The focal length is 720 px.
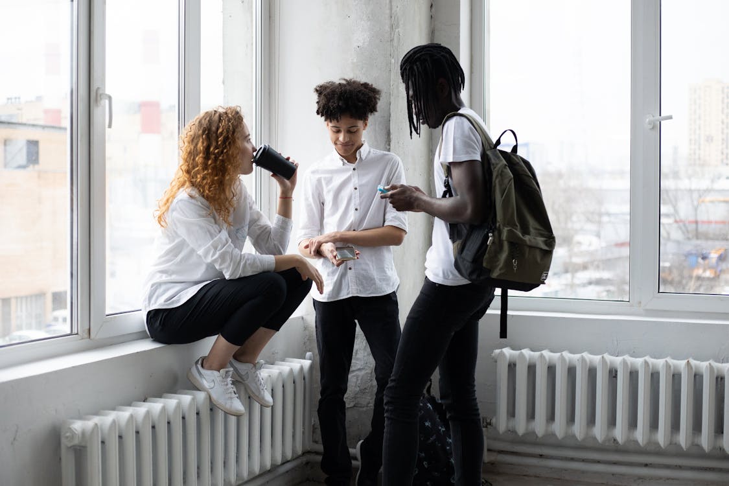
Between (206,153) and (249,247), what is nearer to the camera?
(206,153)

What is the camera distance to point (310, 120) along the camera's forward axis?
9.21 ft

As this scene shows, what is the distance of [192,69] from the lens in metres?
2.45

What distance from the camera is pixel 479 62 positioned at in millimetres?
3055

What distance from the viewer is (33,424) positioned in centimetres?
172

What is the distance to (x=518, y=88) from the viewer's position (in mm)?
3020

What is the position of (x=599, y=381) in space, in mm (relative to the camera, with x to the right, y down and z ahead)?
(871, 516, 2660)

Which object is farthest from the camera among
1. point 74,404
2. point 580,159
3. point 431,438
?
point 580,159

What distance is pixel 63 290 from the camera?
2.02m

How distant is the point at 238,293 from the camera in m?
2.10

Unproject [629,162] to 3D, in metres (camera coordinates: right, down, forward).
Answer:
(1.06, -0.32, 2.88)

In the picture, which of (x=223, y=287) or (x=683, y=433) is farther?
(x=683, y=433)

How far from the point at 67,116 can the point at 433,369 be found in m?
1.22

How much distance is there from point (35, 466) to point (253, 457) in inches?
30.0

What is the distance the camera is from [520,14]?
3.00 m

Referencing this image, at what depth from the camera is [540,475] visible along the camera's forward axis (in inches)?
112

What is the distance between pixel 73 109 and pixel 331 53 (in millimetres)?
1079

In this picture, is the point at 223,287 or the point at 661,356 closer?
the point at 223,287

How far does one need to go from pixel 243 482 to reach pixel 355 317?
67 cm

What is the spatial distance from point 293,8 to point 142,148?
3.11 feet

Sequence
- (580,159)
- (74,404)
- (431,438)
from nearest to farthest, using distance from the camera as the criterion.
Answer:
(74,404)
(431,438)
(580,159)

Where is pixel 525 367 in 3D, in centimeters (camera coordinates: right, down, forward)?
(61, 47, 274)

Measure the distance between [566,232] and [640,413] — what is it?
0.77 meters
